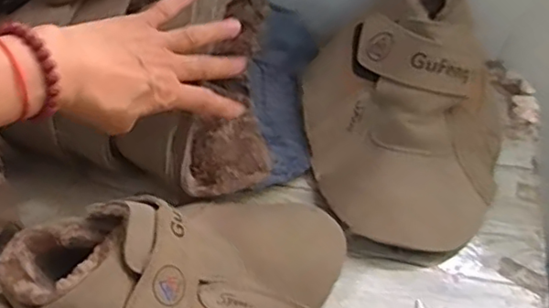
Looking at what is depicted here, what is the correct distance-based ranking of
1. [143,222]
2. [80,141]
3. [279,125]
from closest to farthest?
[143,222] → [80,141] → [279,125]

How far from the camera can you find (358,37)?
56.8 centimetres

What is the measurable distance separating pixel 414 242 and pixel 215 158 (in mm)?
176

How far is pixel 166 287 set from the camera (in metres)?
0.363

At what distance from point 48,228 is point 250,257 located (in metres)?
0.156

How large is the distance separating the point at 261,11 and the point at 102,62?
0.719 feet

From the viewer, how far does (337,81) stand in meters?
0.565

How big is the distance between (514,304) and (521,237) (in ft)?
0.228

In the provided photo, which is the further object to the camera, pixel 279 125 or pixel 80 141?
pixel 279 125

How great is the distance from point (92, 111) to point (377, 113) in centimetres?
26.5

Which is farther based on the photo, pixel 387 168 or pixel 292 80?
pixel 292 80

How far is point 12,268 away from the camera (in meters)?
0.347

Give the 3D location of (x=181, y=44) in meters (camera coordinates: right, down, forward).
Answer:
(-0.073, -0.084, 0.446)

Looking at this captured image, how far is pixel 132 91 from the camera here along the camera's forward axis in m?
0.399

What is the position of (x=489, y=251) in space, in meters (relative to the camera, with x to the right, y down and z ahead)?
(0.174, 0.083, 0.538)

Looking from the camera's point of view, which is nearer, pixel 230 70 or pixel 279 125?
pixel 230 70

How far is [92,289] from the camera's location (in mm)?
332

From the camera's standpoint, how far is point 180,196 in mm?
524

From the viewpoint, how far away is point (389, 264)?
52.4cm

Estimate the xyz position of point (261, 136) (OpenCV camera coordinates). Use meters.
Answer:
(-0.015, -0.016, 0.550)

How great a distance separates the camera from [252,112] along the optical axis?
1.853 ft

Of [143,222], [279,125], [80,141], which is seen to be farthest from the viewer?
[279,125]

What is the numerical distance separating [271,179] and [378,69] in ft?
0.439
